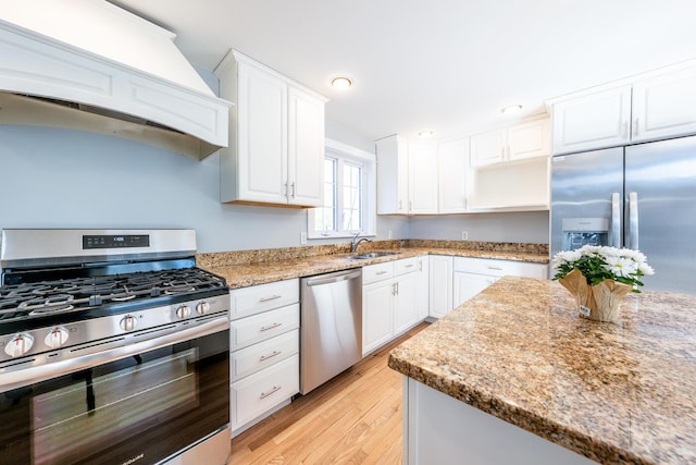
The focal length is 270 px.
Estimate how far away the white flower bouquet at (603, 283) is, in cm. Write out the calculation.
Endpoints: (552, 271), (653, 271)
Real span ~ 31.8 cm
Apparent span = 653 - 552 = 101 px
Distance from the camera = focal length * real span / apparent span = 270 * 31.8 / 101 = 85.0 cm
